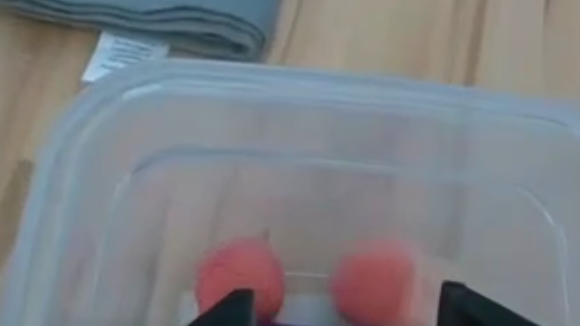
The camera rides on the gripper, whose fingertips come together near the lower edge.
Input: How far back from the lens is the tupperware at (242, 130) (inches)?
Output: 4.9
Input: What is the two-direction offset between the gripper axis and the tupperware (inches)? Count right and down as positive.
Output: [-0.8, -1.1]
